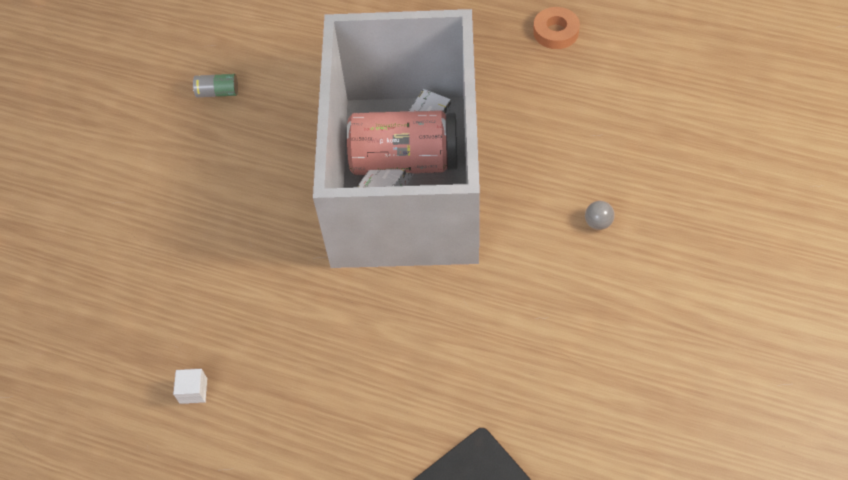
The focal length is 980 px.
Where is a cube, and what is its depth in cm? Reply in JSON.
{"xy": [190, 386], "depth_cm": 121.0}
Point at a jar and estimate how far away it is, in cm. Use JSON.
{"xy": [402, 141], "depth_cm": 132.9}
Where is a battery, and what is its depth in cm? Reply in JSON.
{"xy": [215, 85], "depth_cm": 146.5}
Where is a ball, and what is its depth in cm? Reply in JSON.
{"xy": [599, 215], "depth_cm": 130.7}
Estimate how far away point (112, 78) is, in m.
1.52
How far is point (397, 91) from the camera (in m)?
1.46
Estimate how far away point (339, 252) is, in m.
1.29
